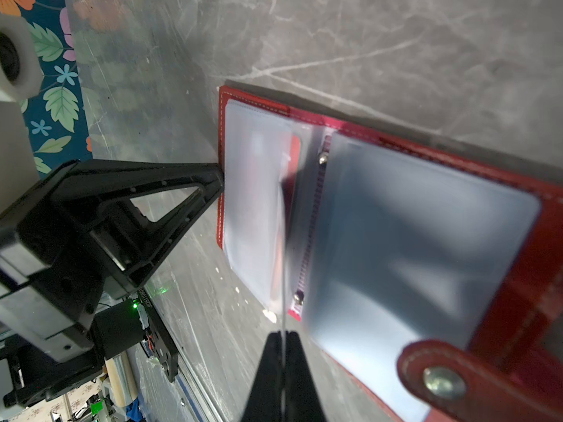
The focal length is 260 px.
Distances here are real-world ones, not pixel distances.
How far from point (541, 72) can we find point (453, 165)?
2.6 cm

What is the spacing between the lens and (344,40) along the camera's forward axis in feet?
0.29

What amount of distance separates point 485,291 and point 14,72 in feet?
0.64

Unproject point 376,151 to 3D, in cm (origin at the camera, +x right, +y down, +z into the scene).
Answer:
(3.1, -1.9, 8.6)

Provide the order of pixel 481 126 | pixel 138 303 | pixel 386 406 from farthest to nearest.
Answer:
pixel 138 303 → pixel 386 406 → pixel 481 126

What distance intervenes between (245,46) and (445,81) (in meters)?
0.09

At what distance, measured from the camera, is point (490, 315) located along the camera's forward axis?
7.7cm

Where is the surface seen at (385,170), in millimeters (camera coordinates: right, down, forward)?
(34, -13, 85)

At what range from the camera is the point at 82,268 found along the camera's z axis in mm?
136

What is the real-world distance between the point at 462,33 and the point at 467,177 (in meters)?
0.04

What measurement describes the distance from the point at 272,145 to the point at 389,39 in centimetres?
5.9

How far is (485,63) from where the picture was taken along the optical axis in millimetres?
65

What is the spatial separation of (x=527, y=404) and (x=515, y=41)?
0.08m

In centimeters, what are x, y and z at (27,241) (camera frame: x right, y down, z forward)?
(-9.9, 1.1, 10.3)

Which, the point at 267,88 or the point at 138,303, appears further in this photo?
the point at 138,303

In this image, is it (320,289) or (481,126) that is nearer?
(481,126)

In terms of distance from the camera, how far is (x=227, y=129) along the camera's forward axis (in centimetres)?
14.3

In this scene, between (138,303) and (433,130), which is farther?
(138,303)

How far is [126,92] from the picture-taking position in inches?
10.67

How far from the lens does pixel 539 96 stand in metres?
0.06

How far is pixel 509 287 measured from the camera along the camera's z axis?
71 mm

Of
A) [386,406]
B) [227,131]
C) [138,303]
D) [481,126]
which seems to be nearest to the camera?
[481,126]

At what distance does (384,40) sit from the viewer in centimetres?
8.1
